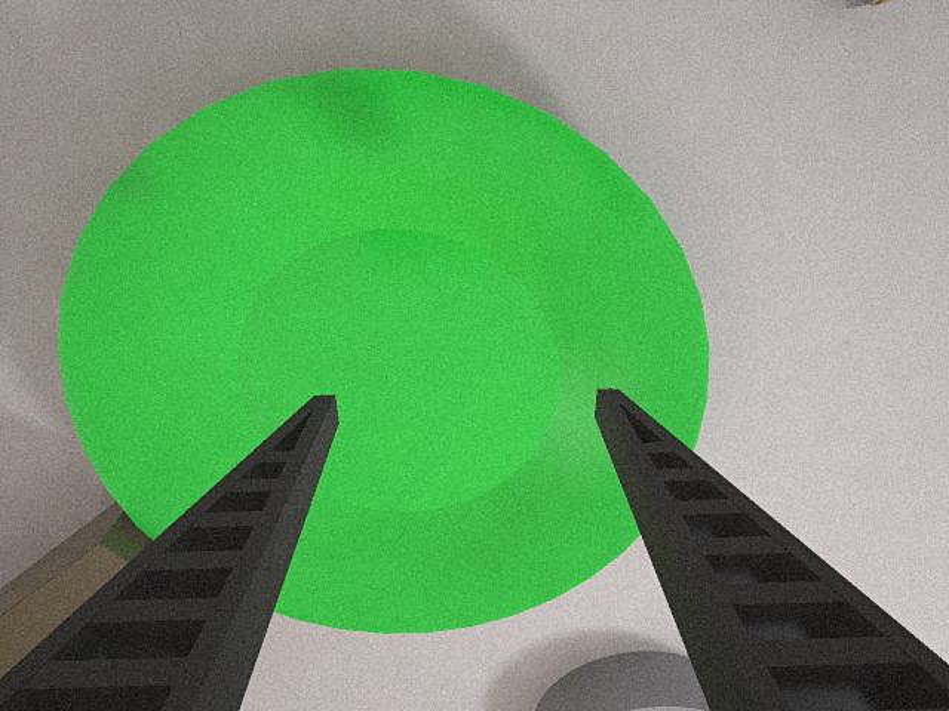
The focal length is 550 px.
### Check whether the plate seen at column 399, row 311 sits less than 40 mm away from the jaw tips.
No.

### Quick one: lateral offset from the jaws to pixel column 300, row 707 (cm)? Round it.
I'd say 8 cm left.

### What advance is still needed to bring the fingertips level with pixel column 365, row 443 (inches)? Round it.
Pixel column 365, row 443 is 2 in ahead.

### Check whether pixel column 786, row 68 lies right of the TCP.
Yes.

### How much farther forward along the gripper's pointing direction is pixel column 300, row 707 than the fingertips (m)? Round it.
0.06 m more.

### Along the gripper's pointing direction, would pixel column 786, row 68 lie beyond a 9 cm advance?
No.

